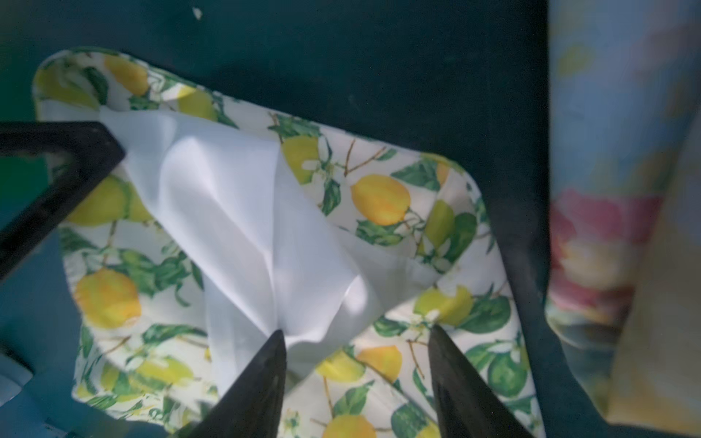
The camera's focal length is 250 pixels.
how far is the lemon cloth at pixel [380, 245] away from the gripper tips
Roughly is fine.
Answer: Around 4 cm
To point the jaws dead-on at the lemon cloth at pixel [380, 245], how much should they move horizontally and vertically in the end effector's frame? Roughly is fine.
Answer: Right 1 cm / up 3 cm
